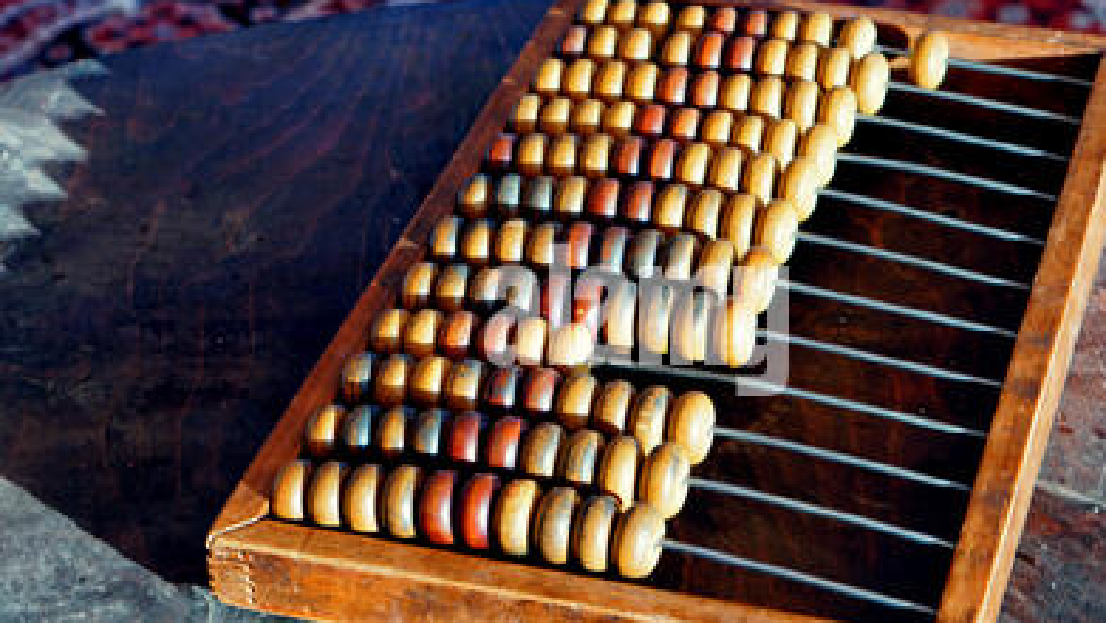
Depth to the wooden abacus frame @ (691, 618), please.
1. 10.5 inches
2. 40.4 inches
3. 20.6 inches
3
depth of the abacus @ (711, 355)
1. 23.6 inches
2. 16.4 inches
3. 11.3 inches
1
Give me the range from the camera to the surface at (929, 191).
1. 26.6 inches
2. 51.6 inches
1
